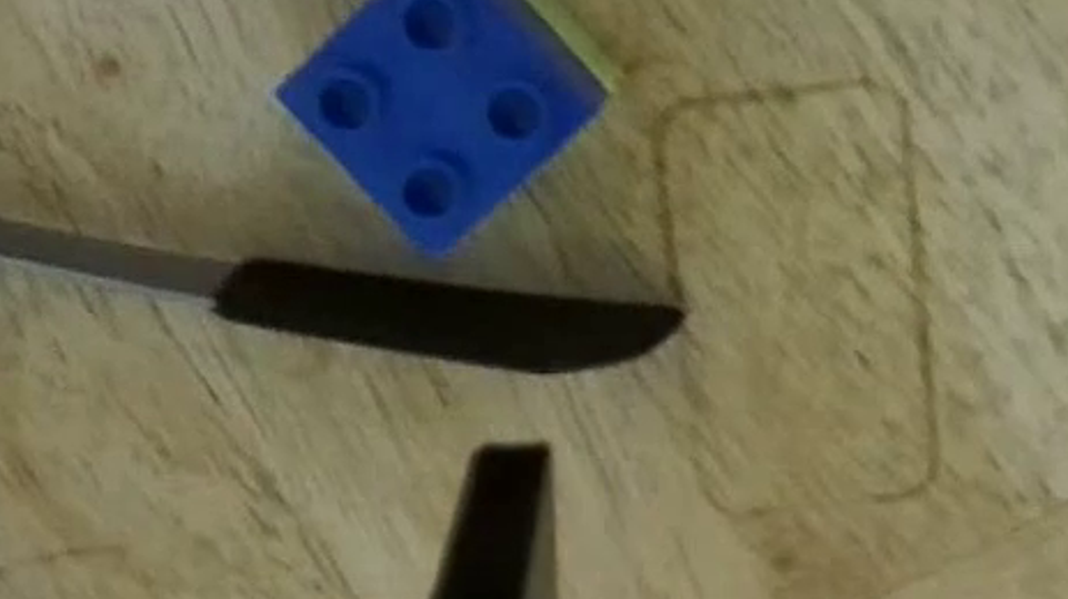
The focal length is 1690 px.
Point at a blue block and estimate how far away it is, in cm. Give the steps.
Pixel: (448, 91)
Endpoints: (353, 178), (533, 9)
Size in pixels = sqrt((533 - 353)^2 + (178 - 9)^2) = 247 px
Physical size ≈ 3.3 cm
Distance = focal length * physical size / size in pixels = 1690 * 3.3 / 247 = 22.6 cm
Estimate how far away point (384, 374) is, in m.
0.281
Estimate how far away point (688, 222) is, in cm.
27.2
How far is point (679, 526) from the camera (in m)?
0.287
